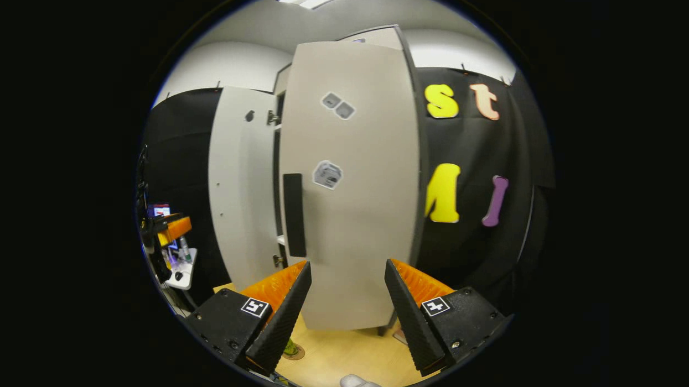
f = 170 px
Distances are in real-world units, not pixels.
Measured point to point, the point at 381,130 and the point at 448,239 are 0.688 metres apart.
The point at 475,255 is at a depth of 0.579 metres.
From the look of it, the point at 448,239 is 0.662 metres from the camera.
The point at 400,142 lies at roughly 0.294 metres from the camera.
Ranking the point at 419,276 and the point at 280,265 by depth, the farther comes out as the point at 280,265.
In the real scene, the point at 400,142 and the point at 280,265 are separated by 0.678 metres, point to point.
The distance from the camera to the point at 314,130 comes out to 0.285 metres.
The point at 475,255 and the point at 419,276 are 0.822 metres apart.
